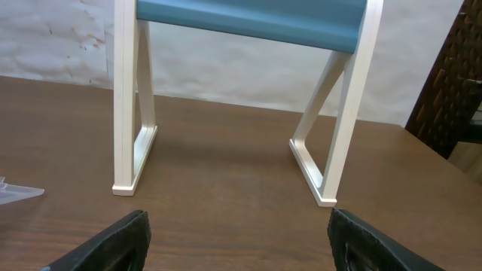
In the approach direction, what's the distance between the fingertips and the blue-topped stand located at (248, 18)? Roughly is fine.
~9 in

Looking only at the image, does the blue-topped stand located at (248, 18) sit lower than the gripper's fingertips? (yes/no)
no

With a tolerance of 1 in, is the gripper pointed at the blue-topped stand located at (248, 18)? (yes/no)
no

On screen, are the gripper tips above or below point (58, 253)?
above

